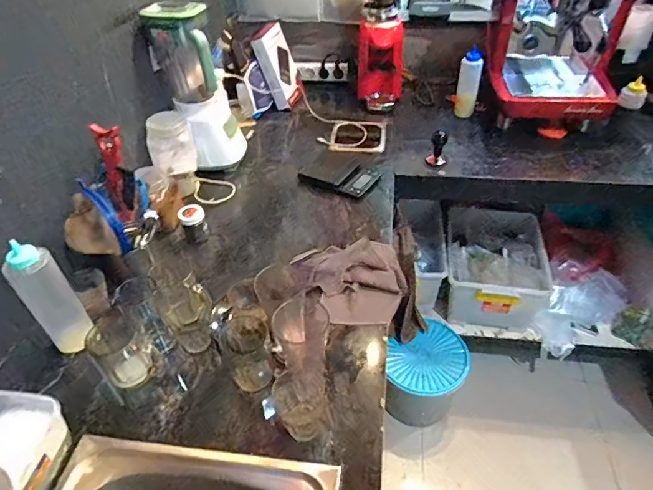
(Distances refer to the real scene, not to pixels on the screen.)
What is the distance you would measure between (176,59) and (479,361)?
58.23 inches

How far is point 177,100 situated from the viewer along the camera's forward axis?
3.751 feet

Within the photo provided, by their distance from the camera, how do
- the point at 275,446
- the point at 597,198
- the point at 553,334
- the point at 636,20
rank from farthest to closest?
the point at 553,334 → the point at 597,198 → the point at 636,20 → the point at 275,446

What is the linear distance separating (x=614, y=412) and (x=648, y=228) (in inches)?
27.02

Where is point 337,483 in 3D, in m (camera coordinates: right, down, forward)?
(0.015, 0.333, 0.632)

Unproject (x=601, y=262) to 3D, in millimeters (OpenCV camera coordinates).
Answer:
(988, 62, 1627)

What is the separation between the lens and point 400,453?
1.54 m

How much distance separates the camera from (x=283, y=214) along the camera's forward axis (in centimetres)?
109.6

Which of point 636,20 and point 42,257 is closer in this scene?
point 42,257

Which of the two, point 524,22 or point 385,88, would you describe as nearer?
point 524,22

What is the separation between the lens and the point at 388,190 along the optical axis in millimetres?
1163

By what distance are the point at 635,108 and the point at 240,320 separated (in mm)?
1220

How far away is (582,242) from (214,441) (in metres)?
1.46

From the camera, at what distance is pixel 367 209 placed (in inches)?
43.47

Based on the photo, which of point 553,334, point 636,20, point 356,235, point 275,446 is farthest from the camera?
point 553,334

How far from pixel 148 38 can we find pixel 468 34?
3.214ft

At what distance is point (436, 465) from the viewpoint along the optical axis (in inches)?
59.92

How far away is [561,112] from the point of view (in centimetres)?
125.2

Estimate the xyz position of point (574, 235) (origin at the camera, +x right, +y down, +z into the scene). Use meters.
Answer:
(0.898, -0.032, 1.638)

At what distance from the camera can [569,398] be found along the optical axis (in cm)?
168.6

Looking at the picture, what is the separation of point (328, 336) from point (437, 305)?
0.96 m

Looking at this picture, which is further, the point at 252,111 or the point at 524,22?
the point at 252,111

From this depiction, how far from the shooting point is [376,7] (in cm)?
139.3
